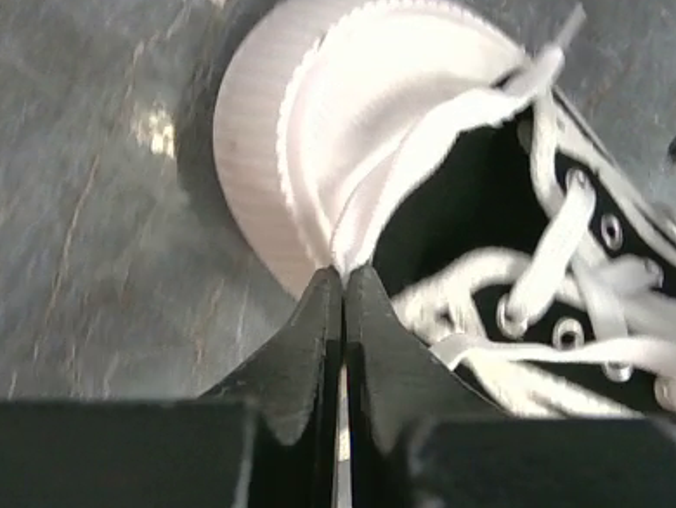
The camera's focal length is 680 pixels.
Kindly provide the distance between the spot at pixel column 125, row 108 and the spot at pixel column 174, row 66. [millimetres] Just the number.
16
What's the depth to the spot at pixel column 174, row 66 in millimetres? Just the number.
168
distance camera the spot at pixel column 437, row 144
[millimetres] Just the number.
160
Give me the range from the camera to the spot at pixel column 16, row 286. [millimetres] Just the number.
155
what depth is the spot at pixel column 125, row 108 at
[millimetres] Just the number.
163
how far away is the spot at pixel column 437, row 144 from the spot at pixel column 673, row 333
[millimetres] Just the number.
74
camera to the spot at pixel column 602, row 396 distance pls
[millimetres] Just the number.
168
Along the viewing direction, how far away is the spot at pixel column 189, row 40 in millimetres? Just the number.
169
